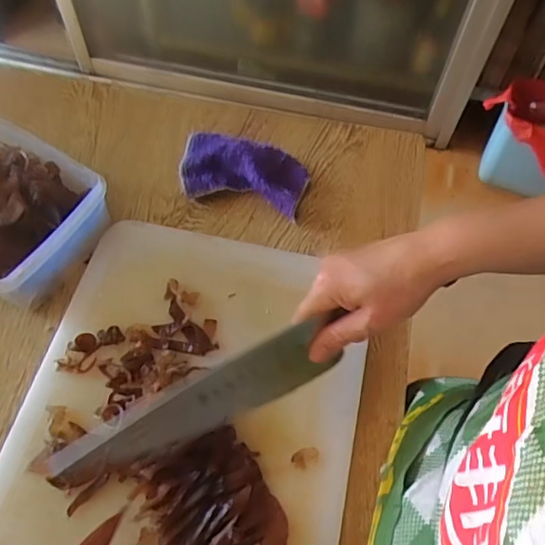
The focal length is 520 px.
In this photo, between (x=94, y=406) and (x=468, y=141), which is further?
(x=468, y=141)

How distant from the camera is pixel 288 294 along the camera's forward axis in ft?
1.675

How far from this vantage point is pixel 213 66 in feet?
5.039

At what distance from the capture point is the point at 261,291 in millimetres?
513

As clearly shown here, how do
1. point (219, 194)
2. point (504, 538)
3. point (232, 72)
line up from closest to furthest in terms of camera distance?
point (504, 538) < point (219, 194) < point (232, 72)

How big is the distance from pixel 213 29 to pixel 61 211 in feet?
3.632

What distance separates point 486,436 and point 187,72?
1516 millimetres

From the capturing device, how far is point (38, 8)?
71.00 inches

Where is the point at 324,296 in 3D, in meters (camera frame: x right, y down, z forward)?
(0.037, 0.017, 0.369)

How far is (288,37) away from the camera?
4.636 ft

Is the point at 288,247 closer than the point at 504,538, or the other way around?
the point at 504,538

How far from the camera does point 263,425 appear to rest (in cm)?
45.8

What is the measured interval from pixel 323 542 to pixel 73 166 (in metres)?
0.430

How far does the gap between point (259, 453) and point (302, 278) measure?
17.2 cm

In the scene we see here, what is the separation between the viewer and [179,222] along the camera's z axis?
0.570 m

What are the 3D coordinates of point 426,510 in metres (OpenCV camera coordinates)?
(0.097, 0.150, 0.326)

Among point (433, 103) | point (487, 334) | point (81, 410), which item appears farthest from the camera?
point (433, 103)

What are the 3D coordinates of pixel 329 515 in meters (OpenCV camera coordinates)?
(0.048, 0.204, 0.435)

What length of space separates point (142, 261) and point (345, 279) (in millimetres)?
246

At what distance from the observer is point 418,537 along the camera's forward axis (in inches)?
12.56

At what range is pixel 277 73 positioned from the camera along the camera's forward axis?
148.5 centimetres

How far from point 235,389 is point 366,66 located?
1.209m

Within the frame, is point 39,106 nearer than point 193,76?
Yes
